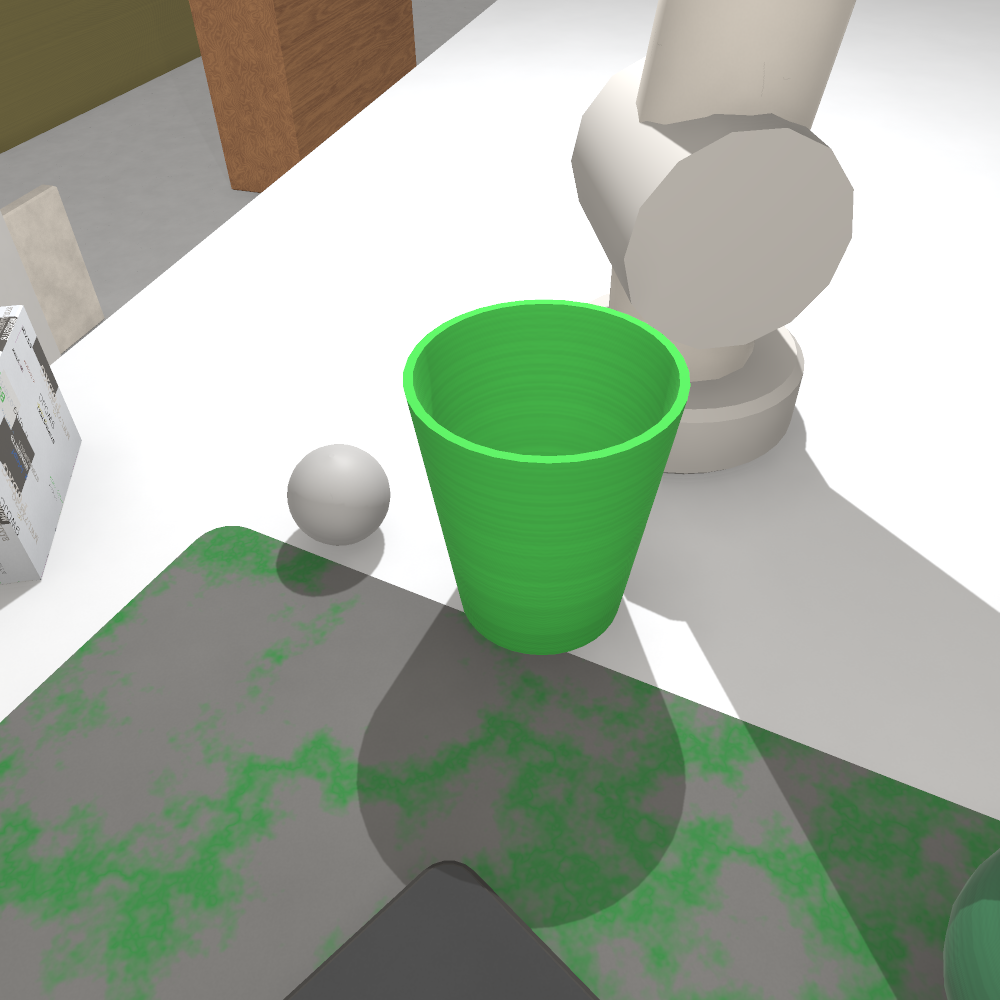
Between the ball near (338, 494) and the cup near (534, 512), the one that lies farther from the camera is the ball.
Between pixel (37, 849) and pixel (667, 219), the greater distance from the camera belongs to pixel (667, 219).
The photo places pixel (26, 0) at a depth of 266.7 cm.
The scene depth at pixel (519, 393) is 30.9 cm.
Pixel (799, 88) sits 29.3 cm from the camera.
The segment joining the cup near (534, 512) and the ball near (338, 494) has a length of 10.2 cm.
The Euclidean distance from pixel (519, 393) to pixel (667, 219) measures 7.9 cm.
